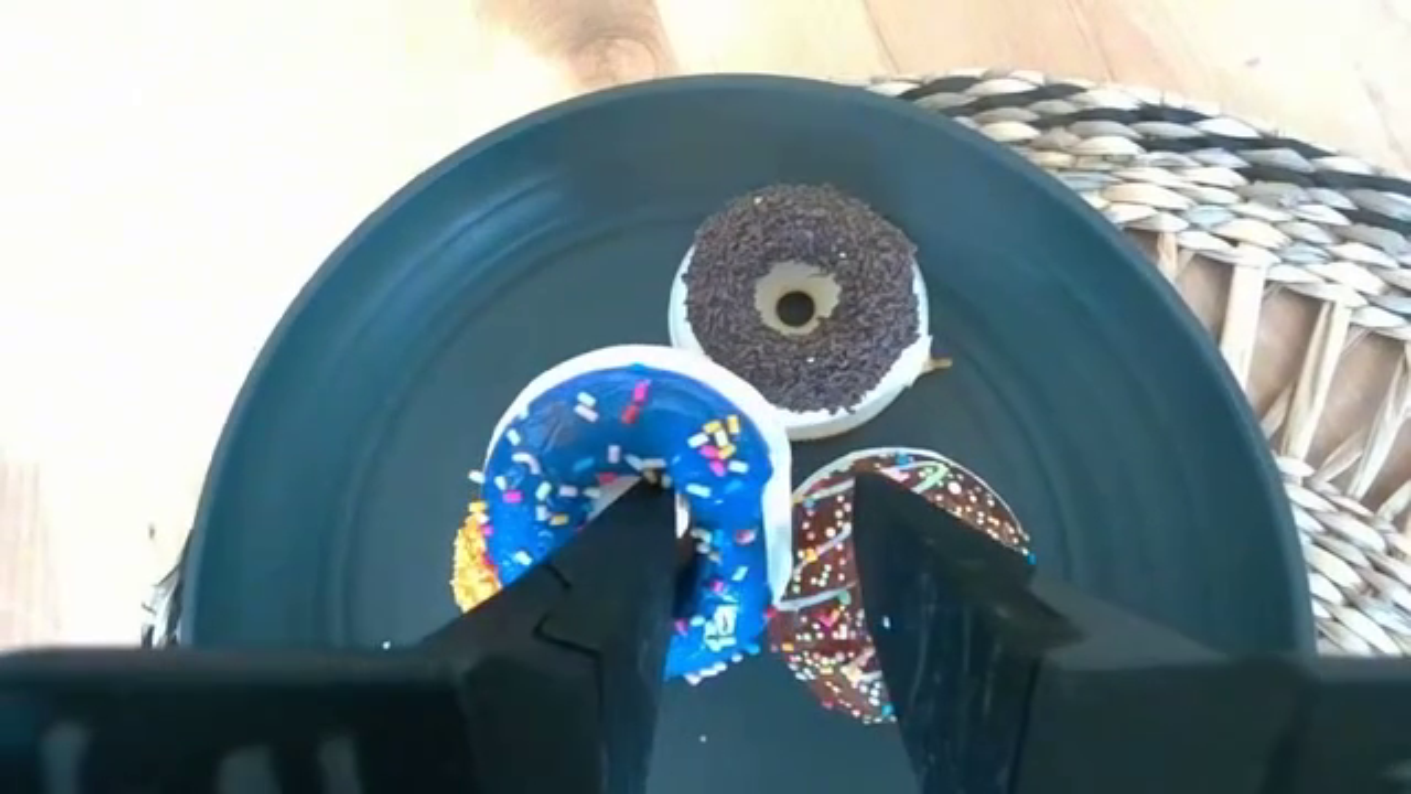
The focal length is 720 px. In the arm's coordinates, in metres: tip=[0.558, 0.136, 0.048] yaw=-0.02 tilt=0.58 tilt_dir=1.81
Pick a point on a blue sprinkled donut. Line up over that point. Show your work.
Blue sprinkled donut: pixel (739, 497)
Going straight down, the gripper lands at: (773, 515)
Offset right in the image ~ -0.003 m
Offset up in the image ~ 0.002 m
Image right, in the arm's axes = (cos(yaw), sin(yaw)) = (cos(-0.02), sin(-0.02)) = (1.000, -0.020)
Image up, in the arm's axes = (-sin(yaw), cos(yaw)) = (0.020, 1.000)
Move = offset right * image right + offset up * image up = -0.003 * (1.000, -0.020) + 0.002 * (0.020, 1.000) = (-0.003, 0.002) m
New position = tip + move = (0.558, 0.136) + (-0.003, 0.002) = (0.555, 0.138) m
Length of the move = sqrt((-0.003)**2 + 0.002**2) = 0.004 m
Lined up before the move (within 0.02 m)? 0.004 < 0.02, so yes
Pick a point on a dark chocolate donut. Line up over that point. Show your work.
Dark chocolate donut: pixel (799, 298)
Going straight down, the gripper lands at: (773, 515)
Offset right in the image ~ 0.003 m
Offset up in the image ~ 0.041 m
Image right, in the arm's axes = (cos(yaw), sin(yaw)) = (cos(-0.02), sin(-0.02)) = (1.000, -0.020)
Image up, in the arm's axes = (-sin(yaw), cos(yaw)) = (0.020, 1.000)
Move = offset right * image right + offset up * image up = 0.003 * (1.000, -0.020) + 0.041 * (0.020, 1.000) = (0.004, 0.041) m
New position = tip + move = (0.558, 0.136) + (0.004, 0.041) = (0.562, 0.177) m
Length of the move = sqrt(0.004**2 + 0.041**2) = 0.041 m
Lined up before the move (within 0.02 m)? 0.041 >= 0.02, so no
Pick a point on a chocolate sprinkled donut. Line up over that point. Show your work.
Chocolate sprinkled donut: pixel (830, 627)
Going straight down, the gripper lands at: (773, 515)
Offset right in the image ~ 0.007 m
Offset up in the image ~ -0.019 m
Image right, in the arm's axes = (cos(yaw), sin(yaw)) = (cos(-0.02), sin(-0.02)) = (1.000, -0.020)
Image up, in the arm's axes = (-sin(yaw), cos(yaw)) = (0.020, 1.000)
Move = offset right * image right + offset up * image up = 0.007 * (1.000, -0.020) + (-0.019) * (0.020, 1.000) = (0.007, -0.019) m
New position = tip + move = (0.558, 0.136) + (0.007, -0.019) = (0.565, 0.117) m
Length of the move = sqrt(0.007**2 + (-0.019)**2) = 0.02025 m
Lined up before the move (within 0.02 m)? 0.02025 >= 0.02, so no
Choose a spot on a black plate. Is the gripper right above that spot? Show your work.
Black plate: pixel (351, 398)
Going straight down, the gripper lands at: (773, 515)
Offset right in the image ~ -0.090 m
Offset up in the image ~ 0.025 m
Image right, in the arm's axes = (cos(yaw), sin(yaw)) = (cos(-0.02), sin(-0.02)) = (1.000, -0.020)
Image up, in the arm's axes = (-sin(yaw), cos(yaw)) = (0.020, 1.000)
Move = offset right * image right + offset up * image up = -0.090 * (1.000, -0.020) + 0.025 * (0.020, 1.000) = (-0.089, 0.027) m
New position = tip + move = (0.558, 0.136) + (-0.089, 0.027) = (0.469, 0.163) m
Length of the move = sqrt((-0.089)**2 + 0.027**2) = 0.093 m
Lined up (within 0.02 m)? 0.093 >= 0.02, so no
